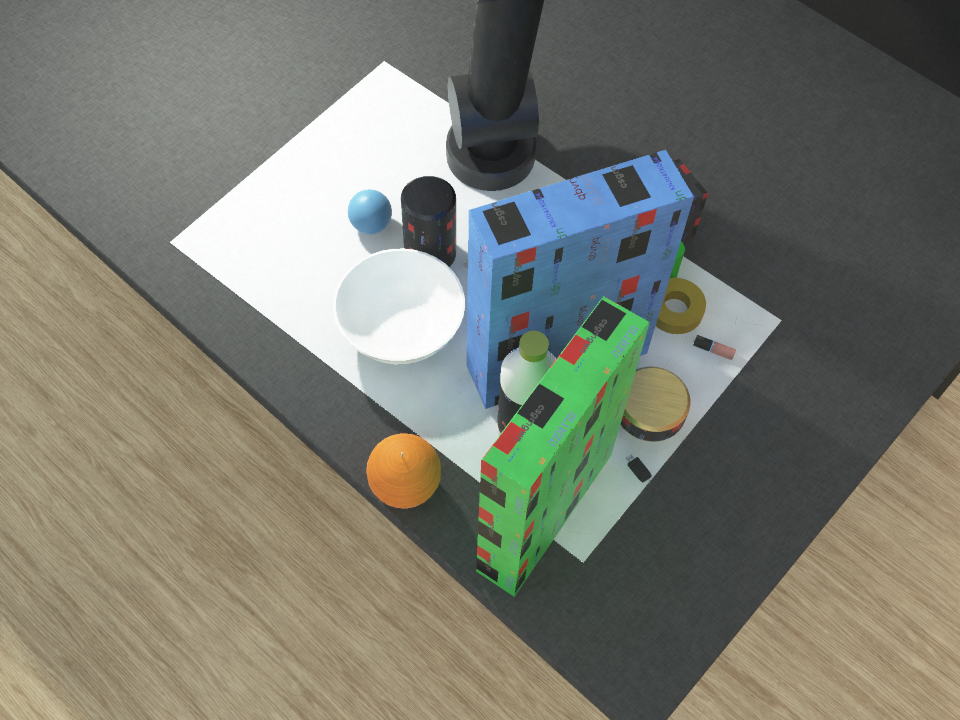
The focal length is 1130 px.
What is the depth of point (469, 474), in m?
1.300
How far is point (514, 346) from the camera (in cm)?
123.3
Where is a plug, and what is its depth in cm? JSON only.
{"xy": [638, 468], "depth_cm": 130.1}
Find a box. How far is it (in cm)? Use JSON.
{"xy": [556, 445], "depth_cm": 98.9}
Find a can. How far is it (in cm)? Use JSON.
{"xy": [430, 217], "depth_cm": 132.7}
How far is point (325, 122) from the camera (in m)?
1.550
